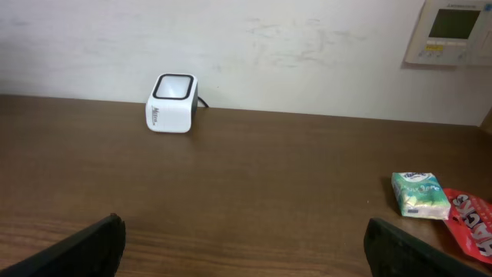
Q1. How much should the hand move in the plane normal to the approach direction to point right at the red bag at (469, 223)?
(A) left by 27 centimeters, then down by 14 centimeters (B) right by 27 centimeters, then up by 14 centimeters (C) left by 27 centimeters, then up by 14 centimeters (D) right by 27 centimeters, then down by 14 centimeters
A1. (D) right by 27 centimeters, then down by 14 centimeters

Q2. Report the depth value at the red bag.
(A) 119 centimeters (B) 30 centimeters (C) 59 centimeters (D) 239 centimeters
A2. (B) 30 centimeters

